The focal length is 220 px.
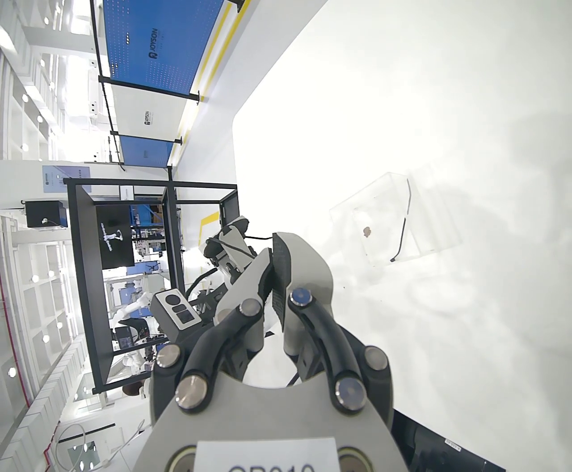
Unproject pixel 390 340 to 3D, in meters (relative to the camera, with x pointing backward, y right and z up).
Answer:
(-0.279, 0.144, -0.139)

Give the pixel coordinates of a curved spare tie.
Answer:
[403,225]

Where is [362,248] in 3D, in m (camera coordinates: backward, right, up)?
(-0.306, 0.115, -0.019)

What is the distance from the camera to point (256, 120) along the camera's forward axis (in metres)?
0.534

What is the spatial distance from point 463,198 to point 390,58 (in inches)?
7.48

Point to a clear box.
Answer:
[384,201]

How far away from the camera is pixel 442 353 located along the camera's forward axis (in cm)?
22.8

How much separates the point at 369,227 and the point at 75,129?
16.559 feet

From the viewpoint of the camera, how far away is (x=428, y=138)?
8.67 inches

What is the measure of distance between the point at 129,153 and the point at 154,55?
2016 millimetres

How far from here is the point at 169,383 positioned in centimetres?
6.2

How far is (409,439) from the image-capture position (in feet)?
1.694

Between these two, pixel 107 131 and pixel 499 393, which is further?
pixel 107 131

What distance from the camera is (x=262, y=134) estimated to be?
0.512 meters

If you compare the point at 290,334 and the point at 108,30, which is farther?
the point at 108,30

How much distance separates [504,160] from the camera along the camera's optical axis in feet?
0.559

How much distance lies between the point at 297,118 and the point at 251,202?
0.258 metres

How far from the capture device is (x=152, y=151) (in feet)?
11.087

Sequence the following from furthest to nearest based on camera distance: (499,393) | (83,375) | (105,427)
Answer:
(83,375)
(105,427)
(499,393)
